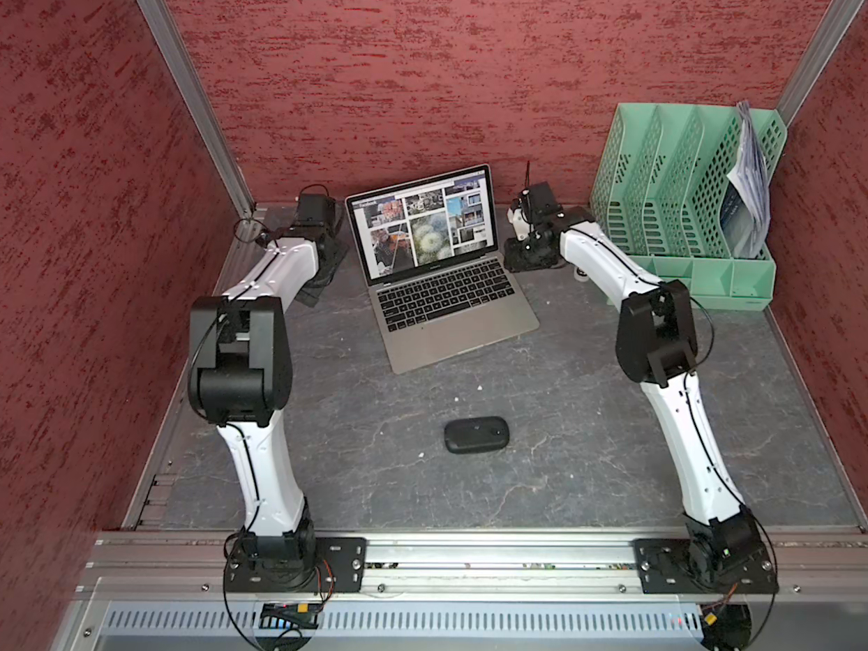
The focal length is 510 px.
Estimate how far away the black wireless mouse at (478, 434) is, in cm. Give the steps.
Opposite edges: (445, 434), (511, 434)
Actual size ≈ 11.3 cm
Size in pixels = 511 - 445 = 66 px
Distance = focal length · actual size / size in pixels = 510 · 11.3 / 66 = 87.3 cm
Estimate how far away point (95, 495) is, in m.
0.772
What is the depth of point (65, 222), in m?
0.703
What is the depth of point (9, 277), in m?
0.619
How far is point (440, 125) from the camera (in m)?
1.091
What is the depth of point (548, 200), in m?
0.896
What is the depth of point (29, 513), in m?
0.653
